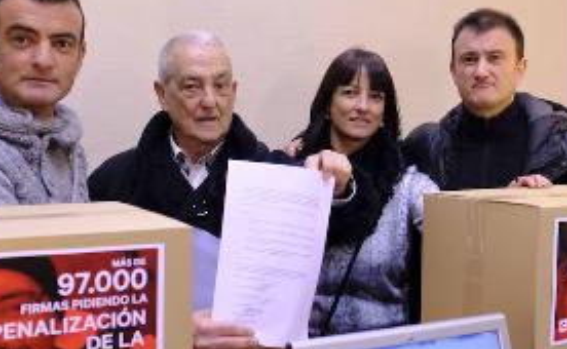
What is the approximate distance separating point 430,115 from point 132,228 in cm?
171

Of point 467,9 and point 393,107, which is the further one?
point 467,9

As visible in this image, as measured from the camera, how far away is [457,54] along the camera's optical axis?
6.18 feet

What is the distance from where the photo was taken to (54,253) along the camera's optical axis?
782 millimetres

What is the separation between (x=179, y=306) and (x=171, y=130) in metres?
0.84

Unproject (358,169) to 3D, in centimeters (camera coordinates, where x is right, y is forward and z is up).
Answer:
(14, 148, 1)

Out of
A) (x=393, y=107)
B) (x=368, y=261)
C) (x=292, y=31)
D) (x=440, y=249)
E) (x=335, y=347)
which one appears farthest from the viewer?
(x=292, y=31)

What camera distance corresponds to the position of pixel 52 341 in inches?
31.1

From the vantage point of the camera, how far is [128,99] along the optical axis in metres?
1.98

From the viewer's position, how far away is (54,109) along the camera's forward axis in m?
1.48

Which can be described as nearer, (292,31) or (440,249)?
(440,249)

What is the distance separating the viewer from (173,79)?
5.29 feet

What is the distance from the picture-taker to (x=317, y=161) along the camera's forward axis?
1.23m

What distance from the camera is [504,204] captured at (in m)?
1.09

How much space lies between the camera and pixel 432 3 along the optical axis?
2.36 metres

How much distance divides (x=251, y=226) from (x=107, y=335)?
31cm

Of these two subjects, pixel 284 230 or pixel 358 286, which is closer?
pixel 284 230

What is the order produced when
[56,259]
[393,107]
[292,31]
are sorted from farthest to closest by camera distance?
[292,31], [393,107], [56,259]

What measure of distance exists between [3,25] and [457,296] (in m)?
0.88

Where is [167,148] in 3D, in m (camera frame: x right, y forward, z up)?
(-0.22, 1.63, 0.05)

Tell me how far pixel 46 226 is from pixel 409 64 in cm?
169

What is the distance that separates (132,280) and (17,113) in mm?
658

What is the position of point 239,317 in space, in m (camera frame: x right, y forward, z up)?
(-0.06, 1.11, -0.19)
